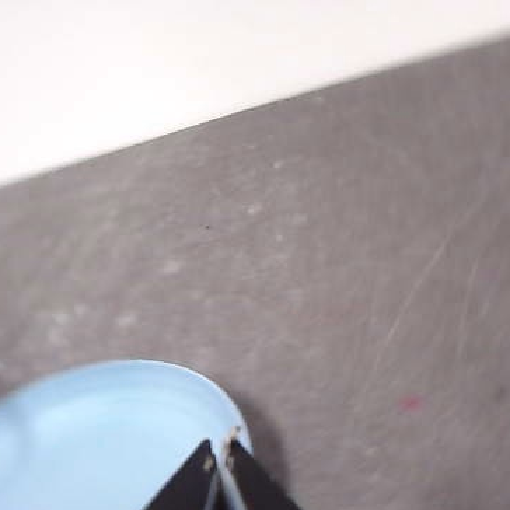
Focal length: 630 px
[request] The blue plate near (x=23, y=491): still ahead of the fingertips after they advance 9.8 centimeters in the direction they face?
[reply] yes
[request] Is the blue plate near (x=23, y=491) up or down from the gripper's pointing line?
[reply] down
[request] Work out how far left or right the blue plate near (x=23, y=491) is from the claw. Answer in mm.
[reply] left: 102 millimeters
